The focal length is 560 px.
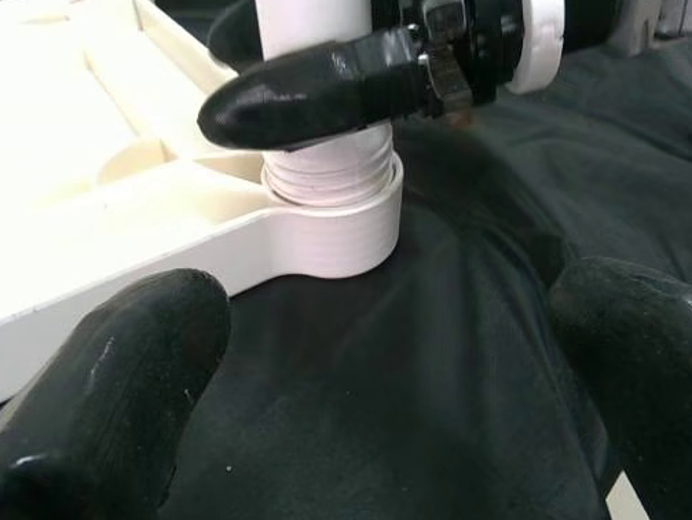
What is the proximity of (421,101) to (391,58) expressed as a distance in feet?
0.052

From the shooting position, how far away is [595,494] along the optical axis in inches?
6.57

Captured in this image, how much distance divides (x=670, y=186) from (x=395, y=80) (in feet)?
0.616

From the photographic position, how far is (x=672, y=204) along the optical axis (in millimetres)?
266

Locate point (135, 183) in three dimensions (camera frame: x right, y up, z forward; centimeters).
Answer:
(-8.2, 3.0, 21.7)

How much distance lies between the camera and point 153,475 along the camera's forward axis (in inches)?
2.68

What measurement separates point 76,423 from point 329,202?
156 millimetres

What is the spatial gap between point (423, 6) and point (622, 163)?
183mm

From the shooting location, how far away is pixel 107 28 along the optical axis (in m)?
0.356

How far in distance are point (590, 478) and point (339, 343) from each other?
0.092m

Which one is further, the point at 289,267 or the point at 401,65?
the point at 289,267

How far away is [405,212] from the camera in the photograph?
10.34 inches

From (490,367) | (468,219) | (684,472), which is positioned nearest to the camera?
(684,472)

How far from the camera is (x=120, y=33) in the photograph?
35.5 cm

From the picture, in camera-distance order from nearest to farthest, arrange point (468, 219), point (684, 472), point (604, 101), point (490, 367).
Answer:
point (684, 472) → point (490, 367) → point (468, 219) → point (604, 101)

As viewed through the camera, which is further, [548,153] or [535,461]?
[548,153]

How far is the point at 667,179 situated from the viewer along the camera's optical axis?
0.280 meters

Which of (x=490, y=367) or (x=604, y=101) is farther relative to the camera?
(x=604, y=101)

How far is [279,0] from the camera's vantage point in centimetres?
16.1

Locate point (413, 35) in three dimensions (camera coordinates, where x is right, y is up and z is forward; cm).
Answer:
(1.8, 6.2, 15.6)

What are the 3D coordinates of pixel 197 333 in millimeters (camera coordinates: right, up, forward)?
(-22, -11, 85)

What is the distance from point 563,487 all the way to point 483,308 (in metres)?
0.070

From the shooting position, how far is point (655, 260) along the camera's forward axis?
236 millimetres
